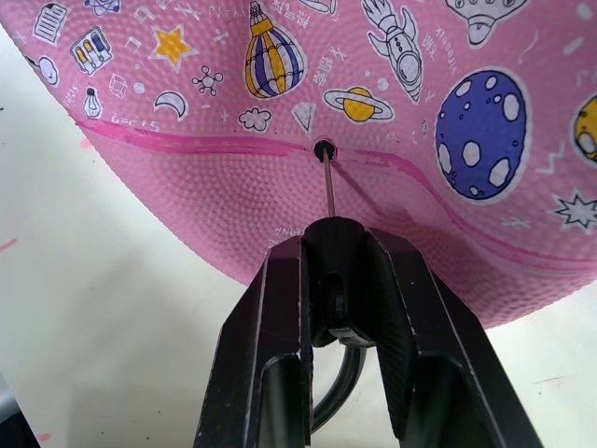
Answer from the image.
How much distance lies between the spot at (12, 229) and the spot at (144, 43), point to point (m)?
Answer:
0.18 meters.
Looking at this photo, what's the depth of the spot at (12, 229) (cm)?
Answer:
21 centimeters.
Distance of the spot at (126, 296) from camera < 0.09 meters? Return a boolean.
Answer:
False
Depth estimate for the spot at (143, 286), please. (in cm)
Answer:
19 centimeters.
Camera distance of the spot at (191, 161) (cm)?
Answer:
11 centimeters.
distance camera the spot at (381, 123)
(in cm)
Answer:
11 centimeters.
